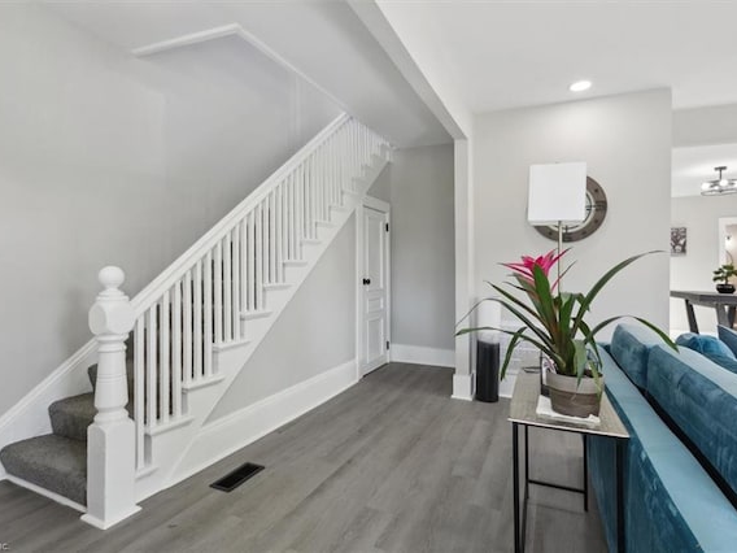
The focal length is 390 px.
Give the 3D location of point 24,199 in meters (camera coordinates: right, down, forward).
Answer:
(-2.05, -0.46, 2.39)

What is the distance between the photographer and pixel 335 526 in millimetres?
1861

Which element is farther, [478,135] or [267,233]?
[478,135]

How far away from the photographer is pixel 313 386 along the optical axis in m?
3.51

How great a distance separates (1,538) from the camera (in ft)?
5.87

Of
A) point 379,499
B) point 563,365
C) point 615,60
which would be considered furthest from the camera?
point 615,60

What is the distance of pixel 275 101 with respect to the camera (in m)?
4.13

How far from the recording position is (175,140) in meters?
3.25

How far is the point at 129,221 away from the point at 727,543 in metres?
3.43

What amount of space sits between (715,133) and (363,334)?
4.06m

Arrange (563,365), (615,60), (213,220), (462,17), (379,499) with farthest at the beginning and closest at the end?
1. (213,220)
2. (615,60)
3. (462,17)
4. (379,499)
5. (563,365)

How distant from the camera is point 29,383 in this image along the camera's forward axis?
241 centimetres

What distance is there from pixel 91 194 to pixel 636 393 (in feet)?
11.0

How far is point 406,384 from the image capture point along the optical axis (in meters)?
4.15

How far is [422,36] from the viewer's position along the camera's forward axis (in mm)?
2430

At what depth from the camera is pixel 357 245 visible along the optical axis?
4.31 metres

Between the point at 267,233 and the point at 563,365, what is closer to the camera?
the point at 563,365

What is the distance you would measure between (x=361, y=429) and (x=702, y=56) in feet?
12.4

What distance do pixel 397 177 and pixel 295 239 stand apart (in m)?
2.36

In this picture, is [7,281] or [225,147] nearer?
[7,281]

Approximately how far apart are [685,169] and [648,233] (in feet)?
10.0

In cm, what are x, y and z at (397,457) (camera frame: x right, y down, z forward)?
(19, 118, 255)

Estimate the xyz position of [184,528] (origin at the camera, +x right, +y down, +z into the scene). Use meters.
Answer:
(-0.86, 1.18, 1.85)
